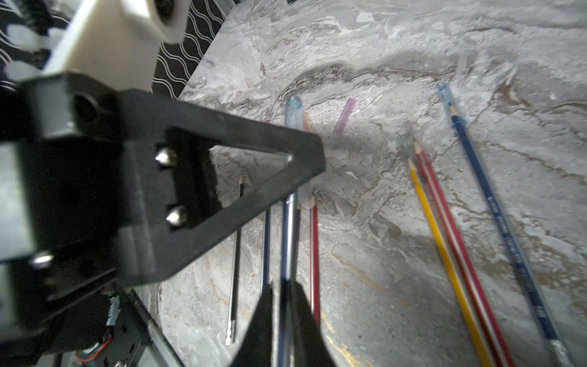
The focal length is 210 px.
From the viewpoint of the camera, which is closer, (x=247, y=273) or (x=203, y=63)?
(x=247, y=273)

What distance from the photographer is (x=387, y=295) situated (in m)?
0.161

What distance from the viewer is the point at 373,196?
0.647 feet

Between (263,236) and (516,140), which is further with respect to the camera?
(263,236)

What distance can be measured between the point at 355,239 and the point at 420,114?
13.5 cm

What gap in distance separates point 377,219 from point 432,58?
0.181 meters

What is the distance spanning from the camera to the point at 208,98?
463mm

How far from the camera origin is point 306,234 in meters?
0.215

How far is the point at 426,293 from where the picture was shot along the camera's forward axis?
0.491ft

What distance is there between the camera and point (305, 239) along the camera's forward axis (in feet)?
0.698

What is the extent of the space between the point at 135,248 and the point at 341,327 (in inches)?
6.48

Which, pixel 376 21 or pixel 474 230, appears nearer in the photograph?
pixel 474 230

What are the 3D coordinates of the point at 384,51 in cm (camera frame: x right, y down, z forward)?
(12.9, -15.4, 26.4)

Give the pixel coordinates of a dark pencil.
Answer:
(288, 222)

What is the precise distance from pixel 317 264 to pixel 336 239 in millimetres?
29

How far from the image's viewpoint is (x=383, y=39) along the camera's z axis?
0.274 metres

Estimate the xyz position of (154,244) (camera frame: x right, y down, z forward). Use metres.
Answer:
(-0.042, 0.020, 0.067)

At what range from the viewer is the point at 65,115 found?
0.179 ft
